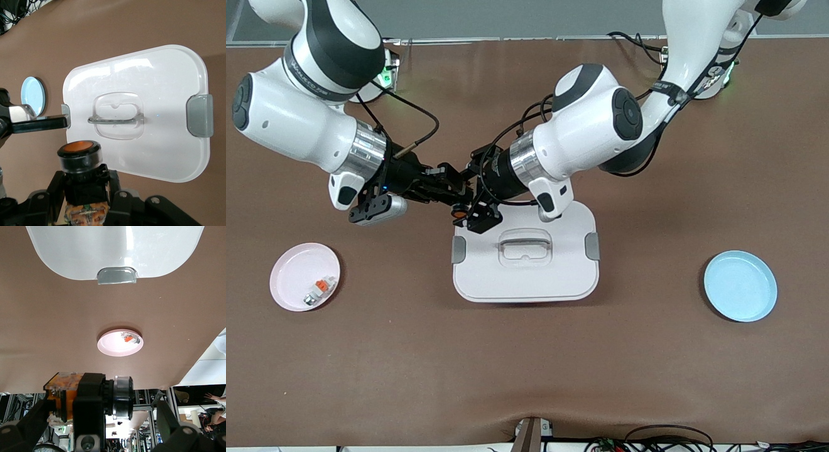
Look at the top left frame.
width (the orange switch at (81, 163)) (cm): 3.1
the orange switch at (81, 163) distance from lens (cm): 13.1
